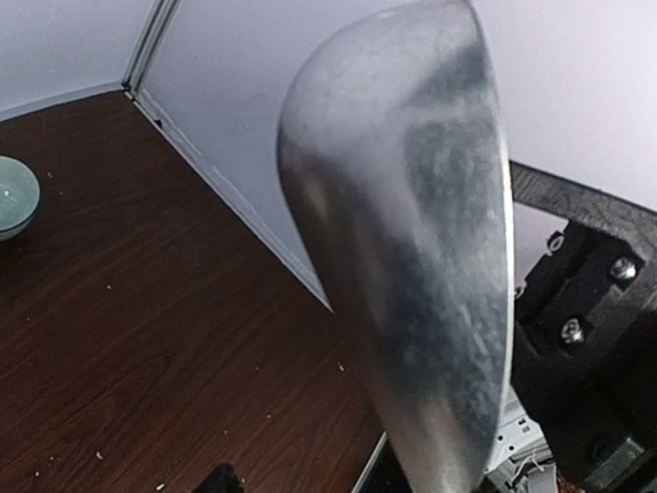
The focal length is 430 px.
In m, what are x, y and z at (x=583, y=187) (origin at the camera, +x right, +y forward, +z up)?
(0.060, 0.088, 0.014)

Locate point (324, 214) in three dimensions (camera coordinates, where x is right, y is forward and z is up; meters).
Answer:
(-0.001, 0.061, 0.005)

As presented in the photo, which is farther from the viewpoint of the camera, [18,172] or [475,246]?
[18,172]

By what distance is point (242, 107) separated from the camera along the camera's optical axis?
651 mm

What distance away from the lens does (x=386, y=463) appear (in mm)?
520

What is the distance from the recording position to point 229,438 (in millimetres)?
437

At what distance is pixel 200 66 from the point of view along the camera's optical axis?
0.652 metres

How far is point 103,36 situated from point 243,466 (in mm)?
655

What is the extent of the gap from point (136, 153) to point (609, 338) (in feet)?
2.148

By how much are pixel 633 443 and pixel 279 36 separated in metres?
0.630

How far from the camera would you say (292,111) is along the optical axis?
6.4 centimetres

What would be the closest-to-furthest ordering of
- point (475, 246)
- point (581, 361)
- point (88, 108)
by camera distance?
point (475, 246), point (581, 361), point (88, 108)

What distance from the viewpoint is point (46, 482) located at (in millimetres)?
296

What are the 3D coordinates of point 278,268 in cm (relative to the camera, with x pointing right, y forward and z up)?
(-7.6, 64.2, -3.2)

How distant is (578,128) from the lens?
45.1 cm

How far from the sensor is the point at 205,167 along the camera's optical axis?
702 mm

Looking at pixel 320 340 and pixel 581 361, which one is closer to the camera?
pixel 581 361

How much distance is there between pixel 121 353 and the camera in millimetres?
423

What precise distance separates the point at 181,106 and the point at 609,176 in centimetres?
67.7

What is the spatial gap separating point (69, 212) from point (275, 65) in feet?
1.167

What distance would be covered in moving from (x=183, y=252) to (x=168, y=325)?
114mm

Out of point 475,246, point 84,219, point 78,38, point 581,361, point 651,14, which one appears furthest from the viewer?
point 78,38

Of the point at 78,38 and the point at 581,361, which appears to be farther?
the point at 78,38
